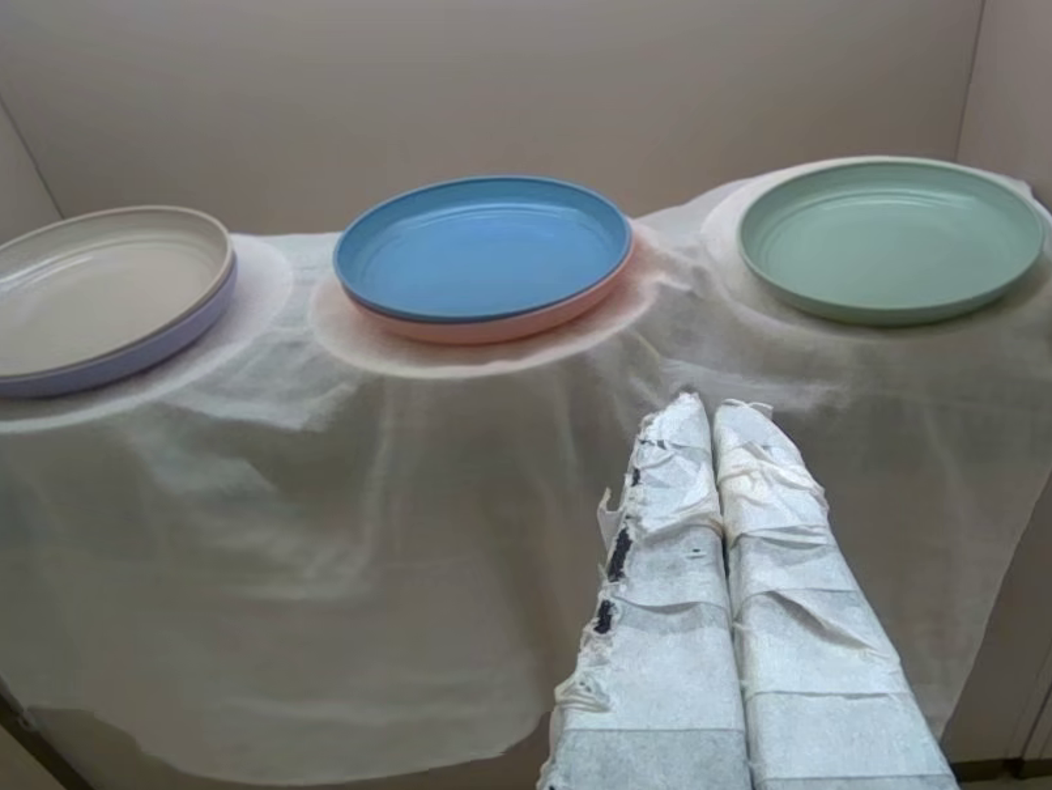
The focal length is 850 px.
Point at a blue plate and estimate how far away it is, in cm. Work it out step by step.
Pixel: (484, 246)
Opposite edges: (336, 269), (629, 227)
Size in pixels = sqrt((629 - 336)^2 + (269 - 227)^2) = 296 px
Real size ≈ 20.0 cm
Distance = focal length * real size / size in pixels = 850 * 20.0 / 296 = 57.4 cm
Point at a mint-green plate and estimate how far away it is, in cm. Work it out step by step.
Pixel: (890, 243)
Opposite edges: (743, 254), (1042, 231)
Size in pixels = sqrt((1042 - 743)^2 + (254 - 231)^2) = 300 px
Real size ≈ 19.9 cm
Distance = focal length * real size / size in pixels = 850 * 19.9 / 300 = 56.4 cm
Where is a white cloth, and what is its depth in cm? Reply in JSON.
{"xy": [251, 547], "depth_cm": 50.0}
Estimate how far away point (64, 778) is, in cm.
71.9
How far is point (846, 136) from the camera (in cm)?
76.4
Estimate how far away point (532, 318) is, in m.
0.515
